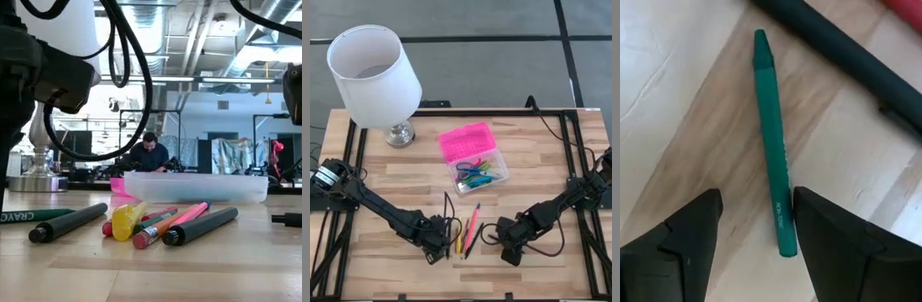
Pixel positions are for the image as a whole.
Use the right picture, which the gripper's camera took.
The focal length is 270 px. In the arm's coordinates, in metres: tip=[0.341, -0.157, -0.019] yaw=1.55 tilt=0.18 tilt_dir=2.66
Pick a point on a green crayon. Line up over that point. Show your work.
Green crayon: at (772, 135)
Spot straight below the gripper: (756, 201)
Offset right in the picture ≈ 0.002 m
Offset up in the picture ≈ 0.028 m
Picture right, in the arm's axes = (cos(yaw), sin(yaw)) = (cos(1.55), sin(1.55)) = (0.021, 1.000)
Picture up, in the arm's axes = (-sin(yaw), cos(yaw)) = (-1.000, 0.021)
Move = offset right × picture right + offset up × picture up = 0.002 × (0.021, 1.000) + 0.028 × (-1.000, 0.021) = (-0.028, 0.003) m
Goal = tip + move = (0.341, -0.157) + (-0.028, 0.003) = (0.313, -0.154) m
Length of the move = √((-0.028)² + 0.003²) = 0.028 m
Lined up before the move (within 0.02 m)? 0.028 ≥ 0.02, so no
